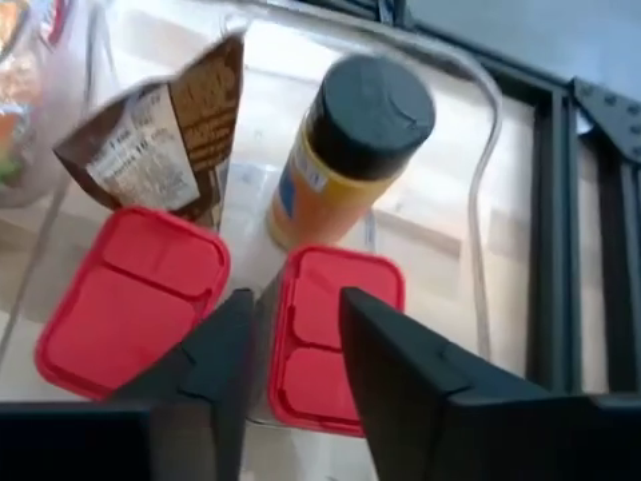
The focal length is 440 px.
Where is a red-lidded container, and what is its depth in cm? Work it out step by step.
Position in the image: (307, 396)
Edges: (307, 428), (343, 250)
Size in the image = √((343 − 307)² + (428 − 250)²) = 182 px
Actual size ≈ 6.4 cm
Depth = focal length × actual size / size in the image = 440 × 6.4 / 182 = 15.5 cm
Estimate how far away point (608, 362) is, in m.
0.261
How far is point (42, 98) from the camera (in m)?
0.220
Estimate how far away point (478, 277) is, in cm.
27.1
